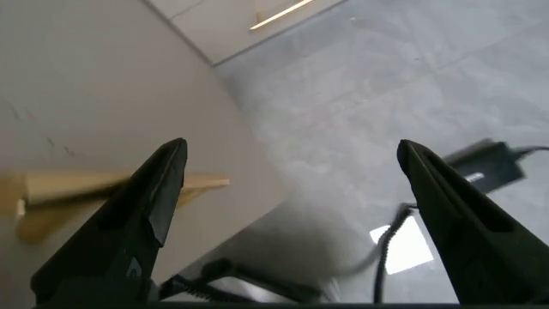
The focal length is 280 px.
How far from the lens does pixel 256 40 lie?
2.269 feet

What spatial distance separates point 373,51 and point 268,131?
14.41 inches

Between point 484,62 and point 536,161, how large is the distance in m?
0.278

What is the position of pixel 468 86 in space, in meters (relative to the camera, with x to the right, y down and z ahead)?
(0.513, -0.175, 0.720)

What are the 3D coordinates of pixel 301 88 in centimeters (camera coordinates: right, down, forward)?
(8.4, -18.3, 79.2)

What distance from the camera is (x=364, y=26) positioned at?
76.5 cm

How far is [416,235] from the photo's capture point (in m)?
0.717

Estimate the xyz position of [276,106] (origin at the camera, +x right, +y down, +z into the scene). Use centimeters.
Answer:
(1.3, -13.6, 80.2)

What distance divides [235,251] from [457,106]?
71.9 centimetres

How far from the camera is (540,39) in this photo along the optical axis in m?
0.696

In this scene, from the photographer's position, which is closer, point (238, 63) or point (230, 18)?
point (230, 18)

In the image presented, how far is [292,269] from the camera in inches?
30.44

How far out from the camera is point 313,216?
0.767 m

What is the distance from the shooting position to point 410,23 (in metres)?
0.748

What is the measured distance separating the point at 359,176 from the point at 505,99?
0.412 meters

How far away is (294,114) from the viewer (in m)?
0.795

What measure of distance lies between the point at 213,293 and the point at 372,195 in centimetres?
46.3

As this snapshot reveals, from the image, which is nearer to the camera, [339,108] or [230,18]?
[230,18]

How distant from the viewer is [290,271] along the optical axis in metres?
0.774

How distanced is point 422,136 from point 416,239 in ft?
0.881
